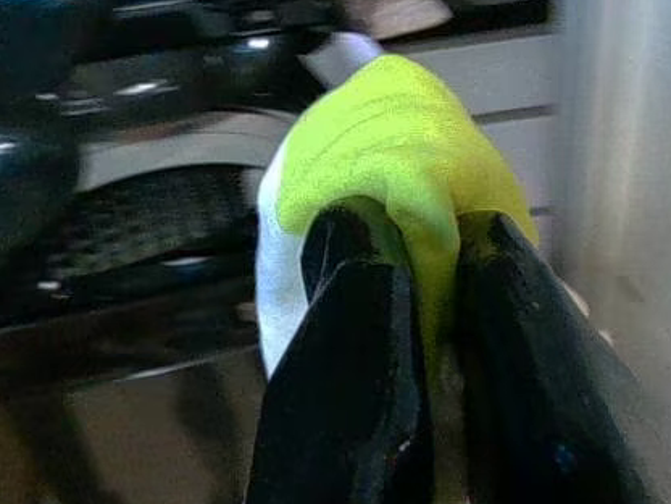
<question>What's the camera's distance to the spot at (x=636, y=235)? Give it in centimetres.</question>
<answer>The distance from the camera to the spot at (x=636, y=235) is 27.8 centimetres.</answer>
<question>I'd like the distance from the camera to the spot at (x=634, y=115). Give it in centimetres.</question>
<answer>From the look of it, the spot at (x=634, y=115) is 25.9 centimetres from the camera.</answer>
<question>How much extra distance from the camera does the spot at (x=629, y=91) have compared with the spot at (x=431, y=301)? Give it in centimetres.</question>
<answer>Seen from the camera, the spot at (x=629, y=91) lies further off than the spot at (x=431, y=301) by about 17.8 centimetres.</answer>
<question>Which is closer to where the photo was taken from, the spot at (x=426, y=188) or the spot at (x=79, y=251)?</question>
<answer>Of the spot at (x=79, y=251) and the spot at (x=426, y=188), the one nearer the lens is the spot at (x=426, y=188).</answer>
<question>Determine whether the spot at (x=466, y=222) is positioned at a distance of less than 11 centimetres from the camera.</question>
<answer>Yes.</answer>
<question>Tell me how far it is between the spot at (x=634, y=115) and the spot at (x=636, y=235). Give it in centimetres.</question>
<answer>The spot at (x=634, y=115) and the spot at (x=636, y=235) sit about 5.3 centimetres from each other.</answer>
